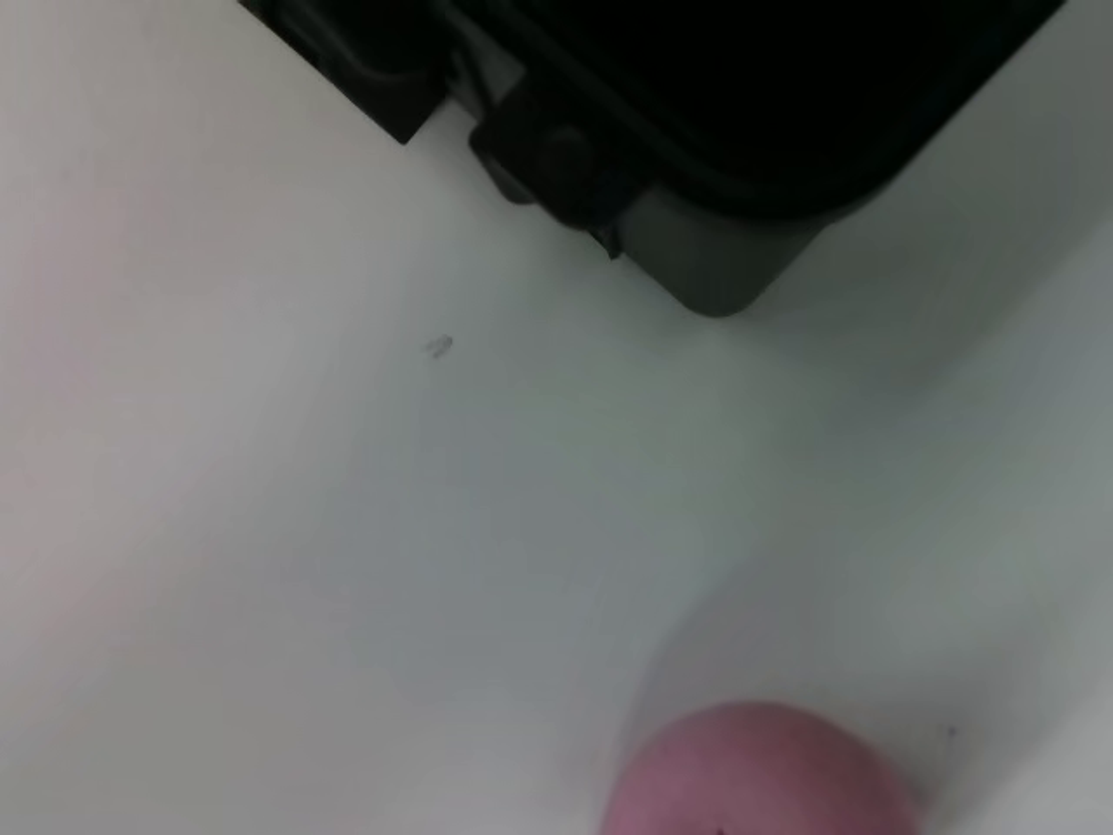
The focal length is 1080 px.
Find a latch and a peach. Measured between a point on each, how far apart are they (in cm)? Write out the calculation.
Latch: pixel (559, 166), depth ≈ 12.5 cm
Peach: pixel (757, 773), depth ≈ 20.1 cm
Offset across the image ≈ 10.3 cm
Depth offset = 20.1 − 12.5 = 7.6 cm
Total distance = √(offset across the image² + depth offset²) = √(10.3² + 7.6²) = 12.8 cm
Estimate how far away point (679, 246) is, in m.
0.168
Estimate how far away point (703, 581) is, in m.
0.217
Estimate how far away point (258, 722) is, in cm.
22.4
